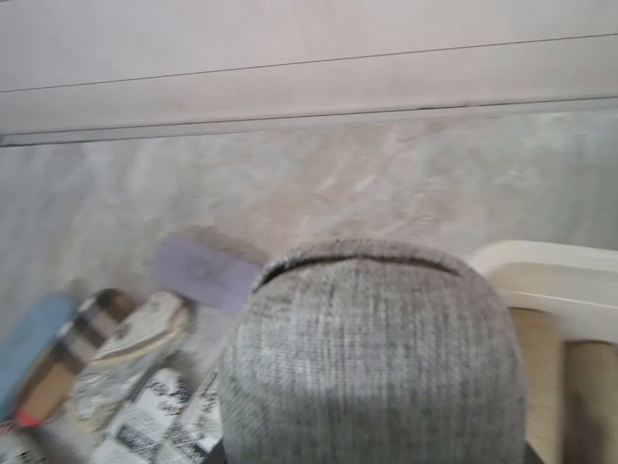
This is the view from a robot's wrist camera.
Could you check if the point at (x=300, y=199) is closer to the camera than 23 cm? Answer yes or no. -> no
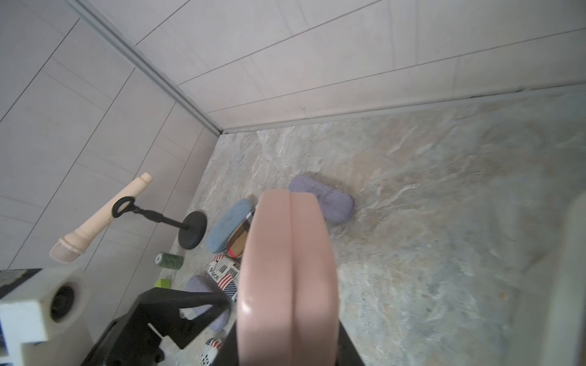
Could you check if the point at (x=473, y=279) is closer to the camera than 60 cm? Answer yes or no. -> yes
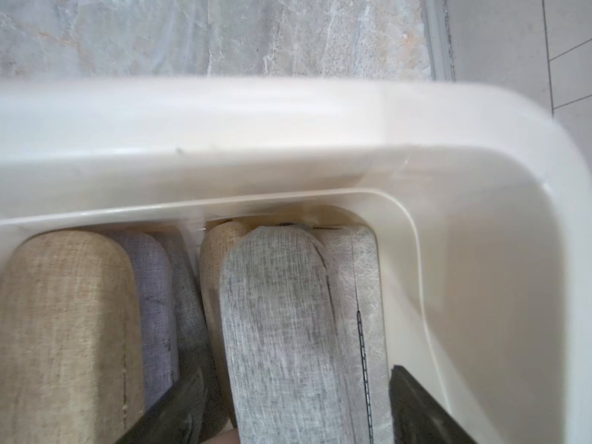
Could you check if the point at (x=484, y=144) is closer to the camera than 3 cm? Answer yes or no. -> no
